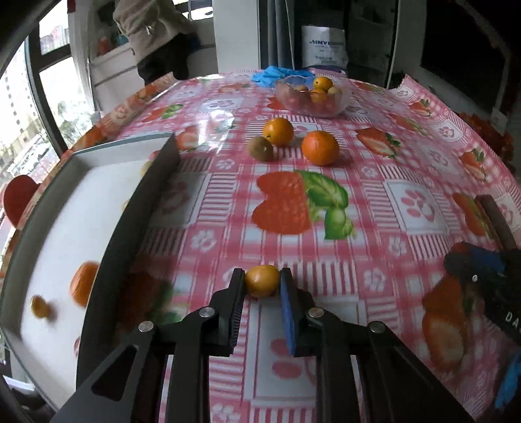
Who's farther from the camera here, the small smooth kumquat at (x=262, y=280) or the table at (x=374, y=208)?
The table is further.

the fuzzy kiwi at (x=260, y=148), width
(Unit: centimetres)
Around 2.7 centimetres, I'd say.

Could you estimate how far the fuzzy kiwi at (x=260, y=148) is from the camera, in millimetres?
189 millimetres or so.

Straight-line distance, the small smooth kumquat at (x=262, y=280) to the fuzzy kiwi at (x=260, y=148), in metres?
It comes to 0.134 metres.

